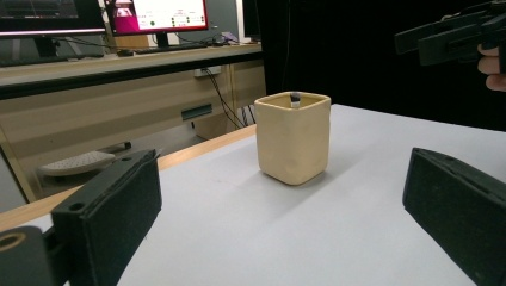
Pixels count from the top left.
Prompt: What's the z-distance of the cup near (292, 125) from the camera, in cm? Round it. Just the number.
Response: 31

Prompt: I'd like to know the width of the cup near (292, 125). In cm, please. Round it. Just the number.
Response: 10

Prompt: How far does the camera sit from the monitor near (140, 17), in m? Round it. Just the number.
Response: 1.54

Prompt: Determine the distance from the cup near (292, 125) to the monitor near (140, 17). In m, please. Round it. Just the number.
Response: 1.61

